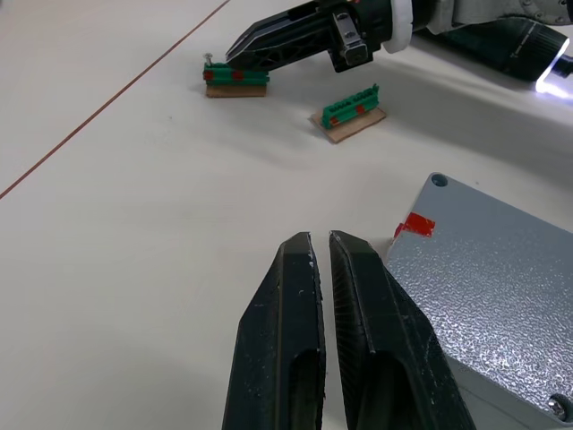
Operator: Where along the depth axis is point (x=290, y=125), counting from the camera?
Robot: 9.6 in
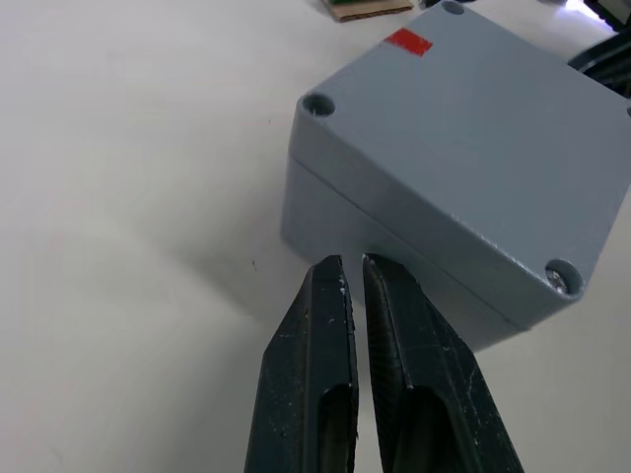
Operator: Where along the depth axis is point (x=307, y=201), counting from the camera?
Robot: 3.9 in
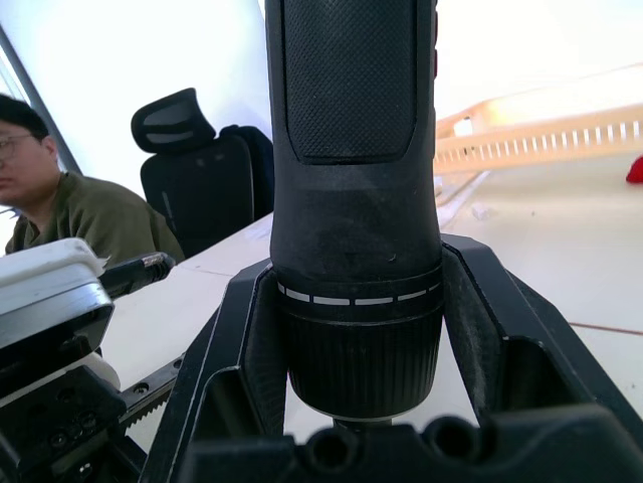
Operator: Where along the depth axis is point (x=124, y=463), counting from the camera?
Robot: 5.4 in
